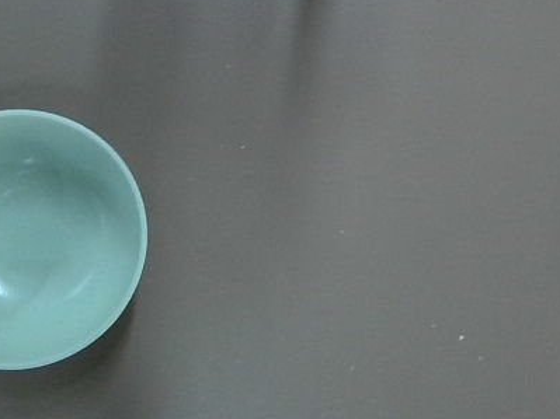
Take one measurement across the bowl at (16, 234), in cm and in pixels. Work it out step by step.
Real span ≈ 13.5 cm
Edges: (14, 110), (14, 369)
Span in pixels = 369 - 110 = 259 px
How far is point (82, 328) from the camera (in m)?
0.349
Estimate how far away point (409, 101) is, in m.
0.423
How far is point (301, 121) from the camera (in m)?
0.416
